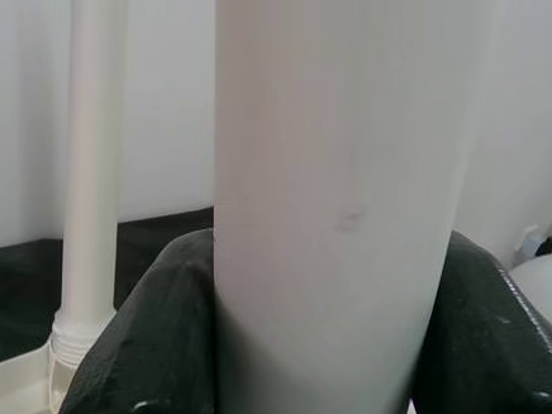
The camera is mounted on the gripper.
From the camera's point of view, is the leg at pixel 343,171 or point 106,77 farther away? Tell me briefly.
The more distant is point 106,77.
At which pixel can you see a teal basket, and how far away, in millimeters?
I can't see the teal basket here.
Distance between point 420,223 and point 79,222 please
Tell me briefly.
Estimated: 283 mm.
